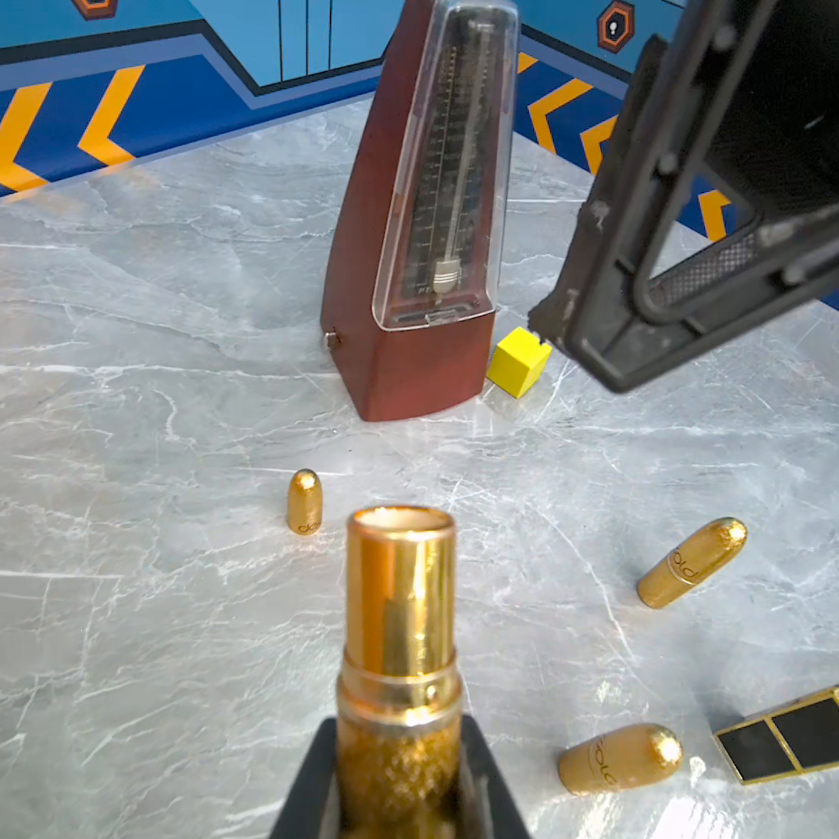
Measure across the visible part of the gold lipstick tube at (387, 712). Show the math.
Physical size ≈ 1.8 cm
Edges: (338, 712), (460, 712)
Apparent size = 460 - 338 = 122 px
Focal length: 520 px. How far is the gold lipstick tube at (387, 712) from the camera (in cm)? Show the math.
Depth = focal length * physical size / apparent size = 520 * 1.8 / 122 = 7.7 cm
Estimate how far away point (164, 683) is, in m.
0.232
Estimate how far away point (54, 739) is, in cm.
21.4
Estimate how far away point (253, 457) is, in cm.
30.7
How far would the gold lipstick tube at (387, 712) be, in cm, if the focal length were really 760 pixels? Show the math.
Depth = focal length * physical size / apparent size = 760 * 1.8 / 122 = 11.2 cm
